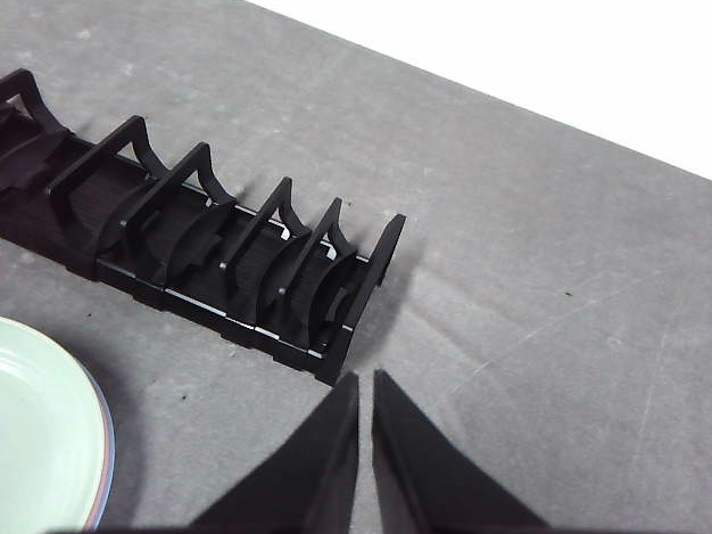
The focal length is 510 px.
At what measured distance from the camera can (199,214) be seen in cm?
40.5

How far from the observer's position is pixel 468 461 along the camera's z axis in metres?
0.081

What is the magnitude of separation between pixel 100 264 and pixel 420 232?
0.278m

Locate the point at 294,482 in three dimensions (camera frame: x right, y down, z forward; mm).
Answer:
(-9, 32, 76)

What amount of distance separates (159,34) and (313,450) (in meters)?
0.658

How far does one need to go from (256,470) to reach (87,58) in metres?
0.615

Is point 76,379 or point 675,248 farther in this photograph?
point 675,248

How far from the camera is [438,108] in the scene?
2.103 ft

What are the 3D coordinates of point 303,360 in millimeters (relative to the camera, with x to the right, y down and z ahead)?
(-39, 68, 376)

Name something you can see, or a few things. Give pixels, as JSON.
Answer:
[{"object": "rack", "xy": [217, 257]}]

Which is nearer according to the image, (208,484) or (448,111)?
(208,484)

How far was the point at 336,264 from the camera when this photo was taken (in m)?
0.412

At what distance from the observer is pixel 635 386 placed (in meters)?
0.431

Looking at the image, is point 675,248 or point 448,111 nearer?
point 675,248

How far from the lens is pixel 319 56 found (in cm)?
66.3

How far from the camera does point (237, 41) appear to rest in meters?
0.646

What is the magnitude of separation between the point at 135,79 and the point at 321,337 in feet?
1.235

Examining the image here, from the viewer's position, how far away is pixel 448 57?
2.225 feet
